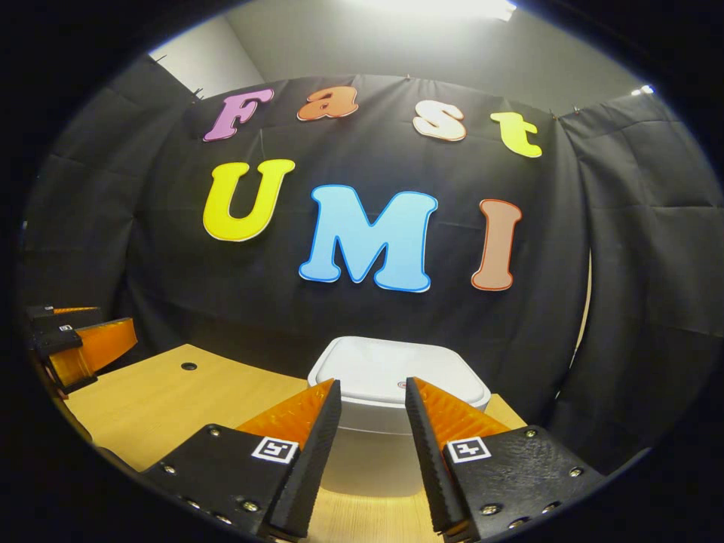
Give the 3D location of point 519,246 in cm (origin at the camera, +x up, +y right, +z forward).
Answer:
(8.7, 46.6, 60.4)

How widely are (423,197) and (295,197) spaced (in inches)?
13.75

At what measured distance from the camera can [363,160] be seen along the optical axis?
62.1cm

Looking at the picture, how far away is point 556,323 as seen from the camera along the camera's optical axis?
57.3cm

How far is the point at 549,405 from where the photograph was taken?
55.4 cm

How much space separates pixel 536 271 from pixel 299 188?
0.765 m

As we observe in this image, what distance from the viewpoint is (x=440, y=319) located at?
61.5 cm

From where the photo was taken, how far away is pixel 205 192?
63.1cm

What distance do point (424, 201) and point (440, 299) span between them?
0.297 meters

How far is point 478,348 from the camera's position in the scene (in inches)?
24.53

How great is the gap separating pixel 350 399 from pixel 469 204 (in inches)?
24.39

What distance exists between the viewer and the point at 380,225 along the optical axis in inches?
23.57

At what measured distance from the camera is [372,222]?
0.605m

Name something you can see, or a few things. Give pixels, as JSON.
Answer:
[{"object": "wooden bench", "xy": [176, 400]}, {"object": "white garbage bin", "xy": [372, 460]}]

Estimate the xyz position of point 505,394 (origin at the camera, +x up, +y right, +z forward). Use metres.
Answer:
(-0.472, 0.483, 0.610)
